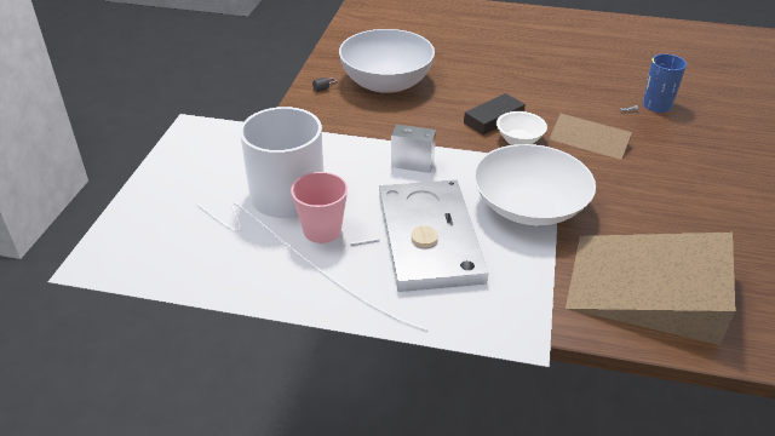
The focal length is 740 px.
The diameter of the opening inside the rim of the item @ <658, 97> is 6 centimeters.
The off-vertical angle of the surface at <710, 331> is 0°.
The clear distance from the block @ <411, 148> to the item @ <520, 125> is 13 centimeters.
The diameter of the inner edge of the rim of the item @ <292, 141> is 11 centimeters.
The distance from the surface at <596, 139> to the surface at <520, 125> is 14 centimeters.
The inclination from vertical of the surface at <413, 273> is 89°.
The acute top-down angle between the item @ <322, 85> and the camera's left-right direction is 30°.
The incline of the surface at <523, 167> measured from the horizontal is 45°.
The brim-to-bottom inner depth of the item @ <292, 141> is 12 centimeters.
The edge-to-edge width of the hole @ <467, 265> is 2 centimeters.
